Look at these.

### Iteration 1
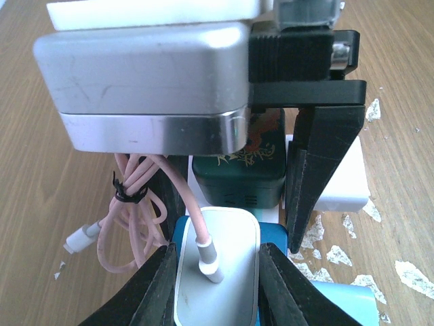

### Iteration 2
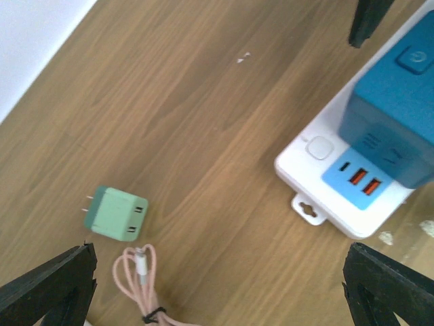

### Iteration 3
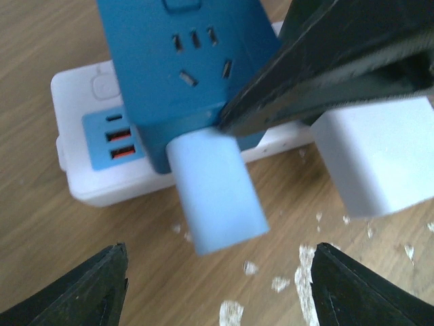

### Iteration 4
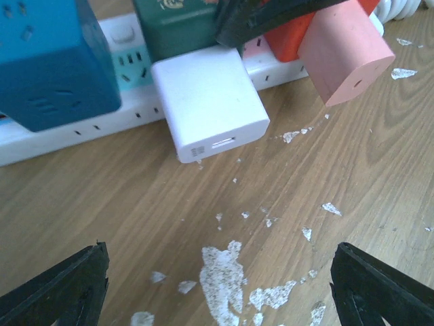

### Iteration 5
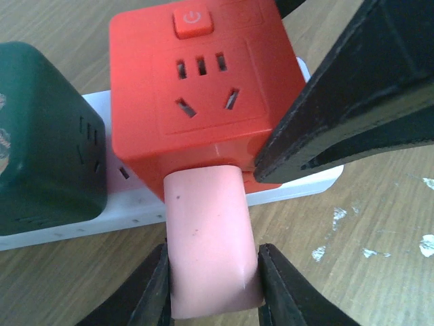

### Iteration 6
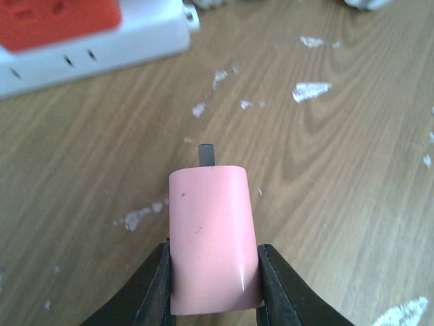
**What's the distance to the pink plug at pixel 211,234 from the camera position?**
8.1cm

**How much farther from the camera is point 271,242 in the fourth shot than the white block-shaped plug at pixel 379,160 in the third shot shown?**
6.4cm

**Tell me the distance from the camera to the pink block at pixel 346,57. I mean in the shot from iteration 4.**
13.8cm

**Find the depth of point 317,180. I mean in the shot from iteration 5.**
12.8cm

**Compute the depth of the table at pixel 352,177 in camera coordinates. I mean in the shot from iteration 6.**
13.1cm

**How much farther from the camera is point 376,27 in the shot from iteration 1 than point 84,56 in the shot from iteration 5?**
10.3cm

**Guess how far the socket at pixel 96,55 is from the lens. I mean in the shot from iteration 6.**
14.5cm

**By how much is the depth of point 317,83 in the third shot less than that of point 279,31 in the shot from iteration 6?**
9.8cm

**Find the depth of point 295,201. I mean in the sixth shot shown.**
12.9cm

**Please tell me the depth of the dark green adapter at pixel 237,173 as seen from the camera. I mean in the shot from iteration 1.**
15.3cm

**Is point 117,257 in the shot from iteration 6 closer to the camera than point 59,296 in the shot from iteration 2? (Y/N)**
N

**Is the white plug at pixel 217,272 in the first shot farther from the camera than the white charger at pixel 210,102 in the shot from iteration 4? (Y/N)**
N

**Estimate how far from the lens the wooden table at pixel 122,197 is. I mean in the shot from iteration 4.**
18.2cm

